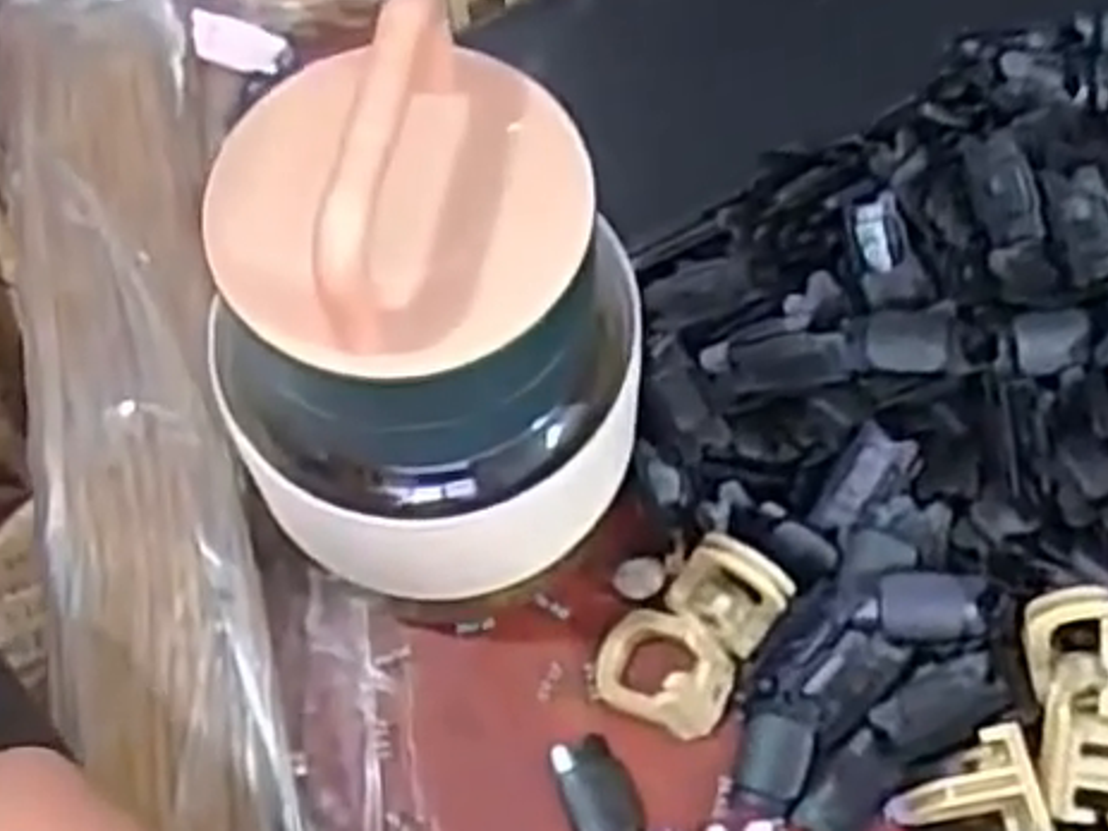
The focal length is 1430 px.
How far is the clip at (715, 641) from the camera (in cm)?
28.6
